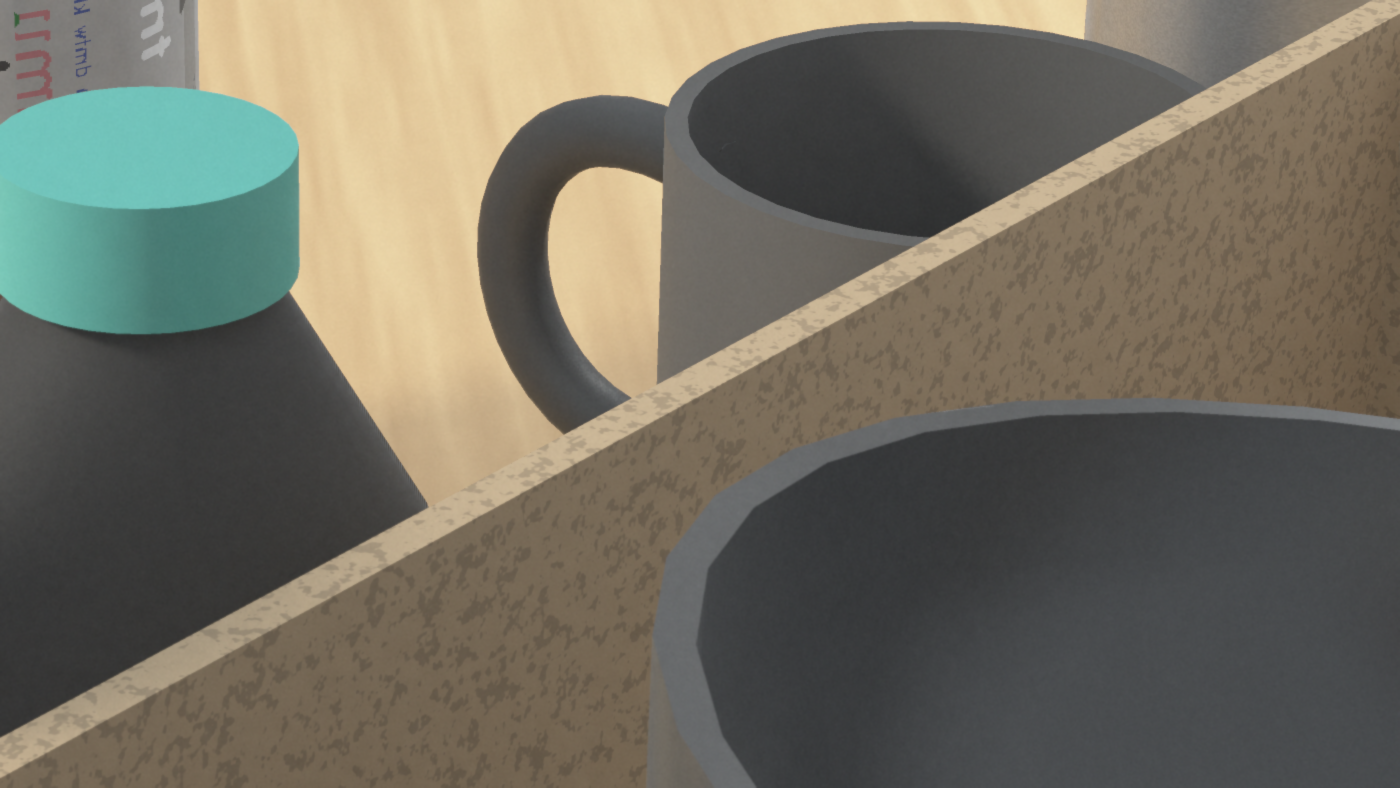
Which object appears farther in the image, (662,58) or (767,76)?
(662,58)

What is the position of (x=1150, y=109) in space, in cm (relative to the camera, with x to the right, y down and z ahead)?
(6.1, -3.8, 64.2)

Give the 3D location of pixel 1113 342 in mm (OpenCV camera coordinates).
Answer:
(45, -6, 517)

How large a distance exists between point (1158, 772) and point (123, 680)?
0.287 ft

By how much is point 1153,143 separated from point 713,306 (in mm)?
107

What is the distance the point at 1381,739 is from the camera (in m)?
0.404

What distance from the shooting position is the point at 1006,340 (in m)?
0.498

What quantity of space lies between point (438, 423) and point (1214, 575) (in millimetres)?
328

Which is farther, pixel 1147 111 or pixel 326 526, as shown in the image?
pixel 1147 111

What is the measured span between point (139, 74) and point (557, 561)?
0.568ft

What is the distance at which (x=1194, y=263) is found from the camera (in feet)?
1.728

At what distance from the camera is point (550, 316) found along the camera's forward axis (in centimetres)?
66.9

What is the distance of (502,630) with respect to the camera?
1.438 ft

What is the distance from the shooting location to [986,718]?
381 millimetres

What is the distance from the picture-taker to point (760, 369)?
1.512 feet

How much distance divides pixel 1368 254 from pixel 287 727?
0.191 meters

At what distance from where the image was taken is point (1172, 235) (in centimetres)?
52.1

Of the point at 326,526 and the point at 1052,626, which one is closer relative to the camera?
the point at 1052,626

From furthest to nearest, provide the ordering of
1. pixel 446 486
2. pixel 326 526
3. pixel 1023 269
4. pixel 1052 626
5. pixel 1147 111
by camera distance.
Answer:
pixel 446 486 → pixel 1147 111 → pixel 1023 269 → pixel 326 526 → pixel 1052 626

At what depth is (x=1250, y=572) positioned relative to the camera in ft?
1.311

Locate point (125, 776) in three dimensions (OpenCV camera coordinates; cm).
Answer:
(-4.8, 3.2, 40.0)

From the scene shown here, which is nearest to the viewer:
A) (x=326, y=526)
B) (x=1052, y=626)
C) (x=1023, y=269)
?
(x=1052, y=626)

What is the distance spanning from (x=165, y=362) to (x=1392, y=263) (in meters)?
0.174
